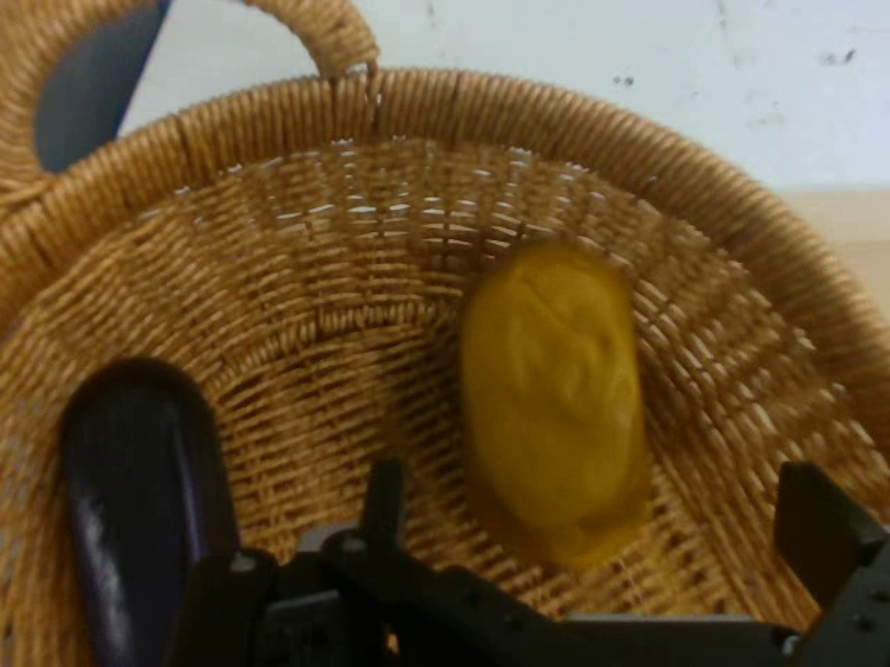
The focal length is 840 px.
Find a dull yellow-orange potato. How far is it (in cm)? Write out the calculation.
Position in the image: (558, 455)
Endpoints: (545, 243), (563, 564)
Apparent size = √((563 - 545)² + (564 - 243)²) = 322 px
True size ≈ 8.3 cm
Depth = focal length · true size / apparent size = 840 · 8.3 / 322 = 21.7 cm
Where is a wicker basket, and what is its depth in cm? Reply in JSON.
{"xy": [285, 239], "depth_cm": 25.7}
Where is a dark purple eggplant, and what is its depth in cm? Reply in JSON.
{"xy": [149, 500], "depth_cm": 22.0}
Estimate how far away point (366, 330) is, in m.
0.272
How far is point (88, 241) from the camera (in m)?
0.225
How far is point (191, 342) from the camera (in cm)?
26.1
